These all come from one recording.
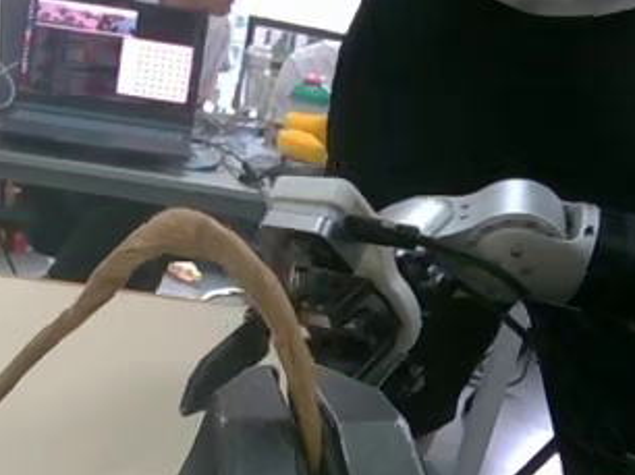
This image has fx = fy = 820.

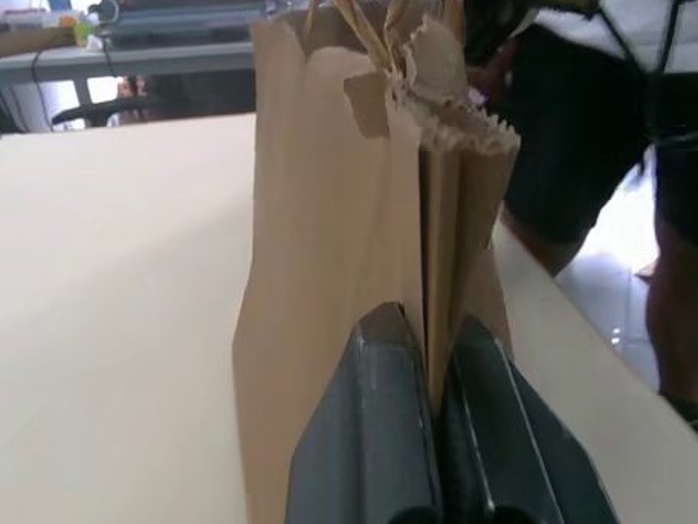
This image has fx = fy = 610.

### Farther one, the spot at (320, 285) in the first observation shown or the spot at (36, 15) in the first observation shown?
the spot at (36, 15) in the first observation shown

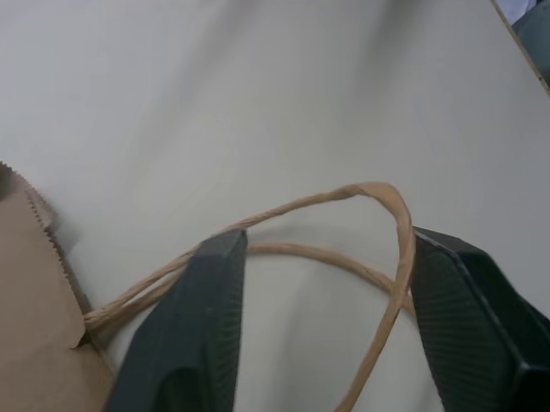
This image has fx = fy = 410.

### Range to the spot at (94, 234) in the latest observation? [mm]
150 millimetres

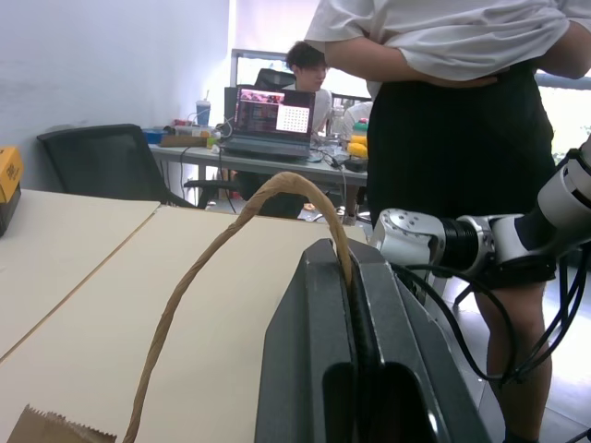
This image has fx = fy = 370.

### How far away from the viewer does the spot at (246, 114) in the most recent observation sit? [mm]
1248 millimetres

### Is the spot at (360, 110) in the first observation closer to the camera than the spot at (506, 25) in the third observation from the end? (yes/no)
no

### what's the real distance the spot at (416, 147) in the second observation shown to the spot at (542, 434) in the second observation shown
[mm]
36 millimetres

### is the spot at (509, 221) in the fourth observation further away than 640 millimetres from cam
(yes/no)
no

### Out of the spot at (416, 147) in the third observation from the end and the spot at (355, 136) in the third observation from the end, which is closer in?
the spot at (416, 147) in the third observation from the end

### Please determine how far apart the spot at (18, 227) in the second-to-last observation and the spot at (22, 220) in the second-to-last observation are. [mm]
3 millimetres

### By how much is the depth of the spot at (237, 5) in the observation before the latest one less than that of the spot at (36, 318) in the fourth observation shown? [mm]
187 millimetres

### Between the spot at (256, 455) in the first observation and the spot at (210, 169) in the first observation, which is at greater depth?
the spot at (210, 169) in the first observation

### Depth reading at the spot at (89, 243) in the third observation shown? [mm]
149 millimetres

